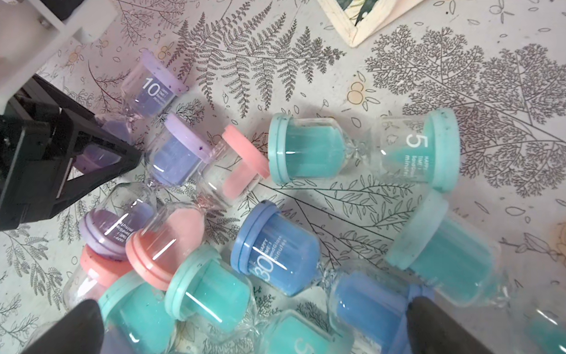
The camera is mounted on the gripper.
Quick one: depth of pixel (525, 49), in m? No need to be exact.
Its depth is about 0.21 m.
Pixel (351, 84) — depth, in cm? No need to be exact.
That's 23 cm.
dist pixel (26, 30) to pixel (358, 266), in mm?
Estimated: 209 mm.
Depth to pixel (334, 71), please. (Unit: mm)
Maybe 235 mm.
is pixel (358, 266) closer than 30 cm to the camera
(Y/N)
Y
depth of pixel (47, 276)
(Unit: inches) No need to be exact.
About 10 in from the camera.
